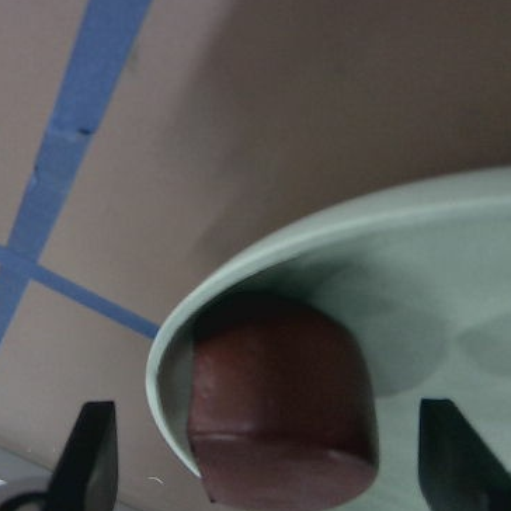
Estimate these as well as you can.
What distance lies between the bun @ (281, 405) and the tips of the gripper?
The gap is 3.5 centimeters.
